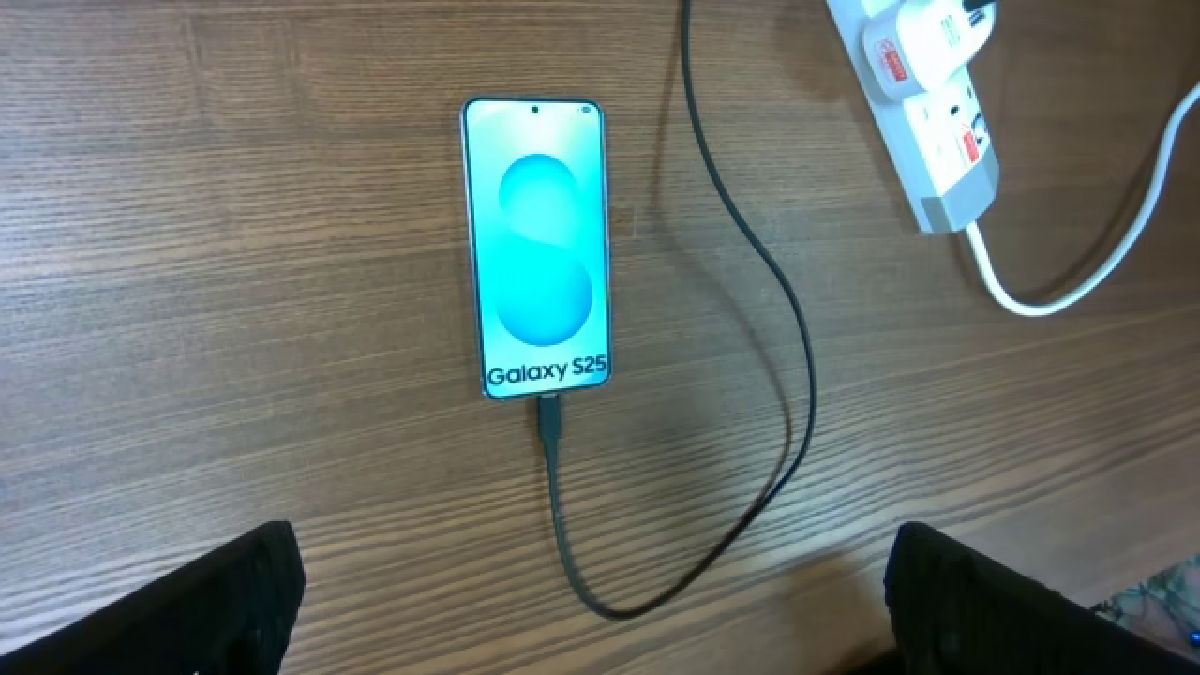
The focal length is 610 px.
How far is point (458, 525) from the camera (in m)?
0.320
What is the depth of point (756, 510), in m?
0.397
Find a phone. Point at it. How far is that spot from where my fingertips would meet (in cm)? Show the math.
Where the fingertips would meet: pixel (595, 554), depth ≈ 9.5 cm
Phone: pixel (531, 137), depth ≈ 29.3 cm
Forward = object depth - fingertip depth = 29.3 - 9.5 = 19.8 cm
Right of the fingertips ≈ -3.3 cm
Down from the fingertips ≈ -13.1 cm
Distance = sqrt(forward^2 + right^2 + down^2) = sqrt(19.8^2 + (-3.3)^2 + (-13.1)^2) = 24.0 cm
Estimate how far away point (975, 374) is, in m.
0.458
